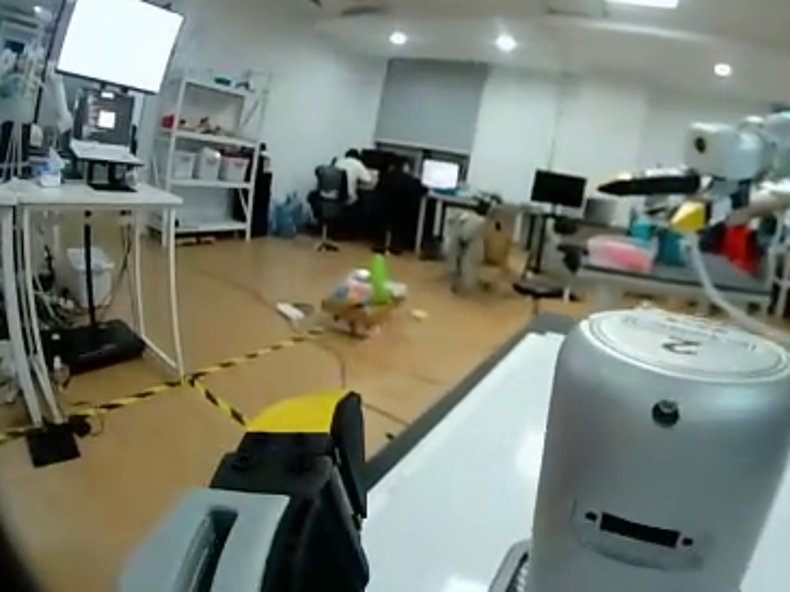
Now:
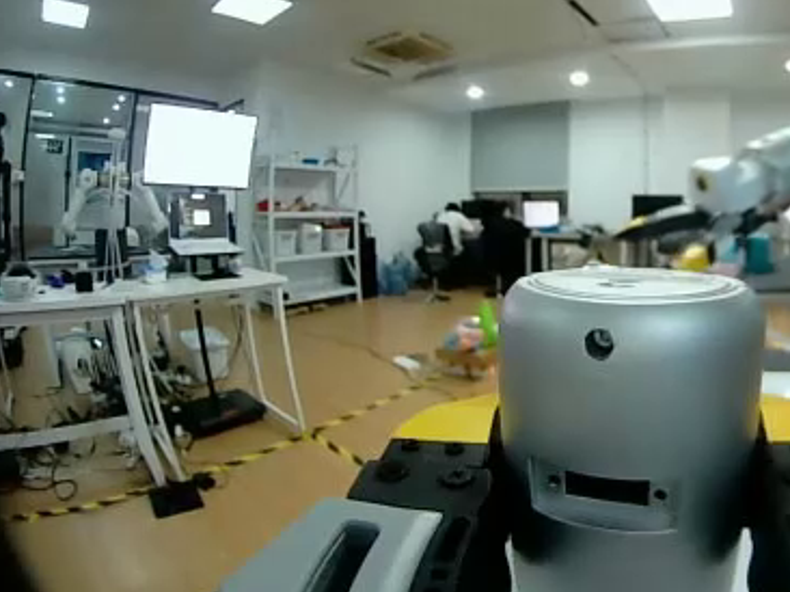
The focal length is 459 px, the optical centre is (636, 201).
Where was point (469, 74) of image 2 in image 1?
[398, 19]
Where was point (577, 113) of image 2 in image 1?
[493, 78]
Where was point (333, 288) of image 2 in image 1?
[223, 221]
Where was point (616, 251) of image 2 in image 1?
[512, 223]
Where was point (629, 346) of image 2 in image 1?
moved
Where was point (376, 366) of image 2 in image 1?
[260, 311]
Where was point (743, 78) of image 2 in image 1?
[669, 74]
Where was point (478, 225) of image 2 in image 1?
[375, 176]
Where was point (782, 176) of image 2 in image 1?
[779, 154]
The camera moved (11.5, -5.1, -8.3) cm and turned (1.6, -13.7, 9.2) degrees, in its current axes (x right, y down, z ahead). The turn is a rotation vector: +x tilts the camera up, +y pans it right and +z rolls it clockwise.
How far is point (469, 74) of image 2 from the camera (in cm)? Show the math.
In image 1: (398, 19)
Lens distortion: too large to triangulate
Estimated depth ≈ 458.0 cm
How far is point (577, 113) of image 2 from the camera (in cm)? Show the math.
In image 1: (493, 78)
Lens distortion: too large to triangulate
Estimated depth ≈ 530.3 cm
